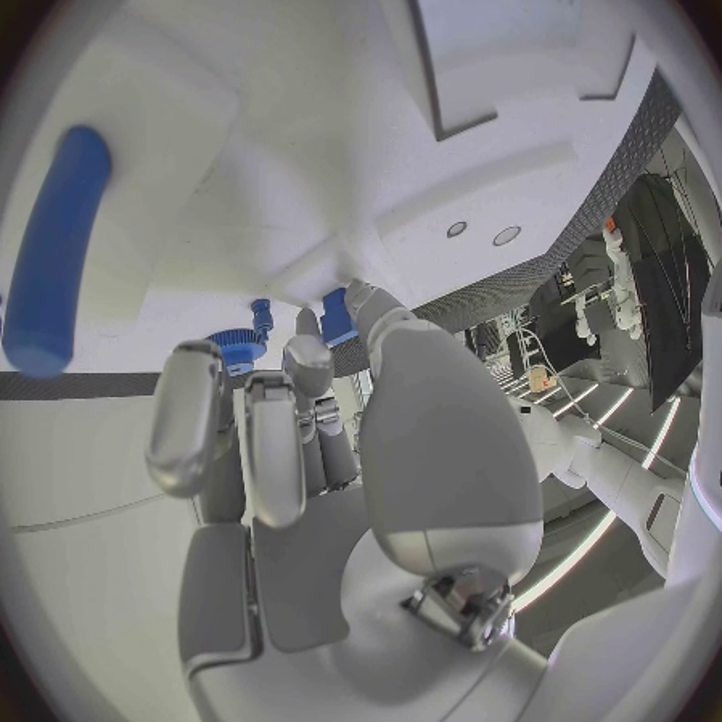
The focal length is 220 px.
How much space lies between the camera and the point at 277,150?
5.5cm

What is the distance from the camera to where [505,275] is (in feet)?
0.782

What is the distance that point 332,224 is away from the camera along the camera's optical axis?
0.313ft

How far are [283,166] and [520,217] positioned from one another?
140mm

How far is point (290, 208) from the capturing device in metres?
0.079

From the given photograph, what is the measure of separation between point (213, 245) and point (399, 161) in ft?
0.276

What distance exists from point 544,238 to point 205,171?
0.811 ft

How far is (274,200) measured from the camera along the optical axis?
0.238ft

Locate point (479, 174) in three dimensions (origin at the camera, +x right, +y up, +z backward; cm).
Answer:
(5.6, 7.1, -7.9)

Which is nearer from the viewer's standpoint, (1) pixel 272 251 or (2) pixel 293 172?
(2) pixel 293 172

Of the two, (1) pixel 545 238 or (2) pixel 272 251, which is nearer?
(2) pixel 272 251

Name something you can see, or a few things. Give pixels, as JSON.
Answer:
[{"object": "long blue cylinder", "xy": [58, 248]}]

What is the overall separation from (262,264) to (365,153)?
2.69 inches

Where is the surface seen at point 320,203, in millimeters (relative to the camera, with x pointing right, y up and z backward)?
(-17, 54, -83)

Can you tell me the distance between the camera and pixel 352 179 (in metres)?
0.076

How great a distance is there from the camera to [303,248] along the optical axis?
0.341ft

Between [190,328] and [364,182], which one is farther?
[190,328]

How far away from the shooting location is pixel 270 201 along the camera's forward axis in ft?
0.239
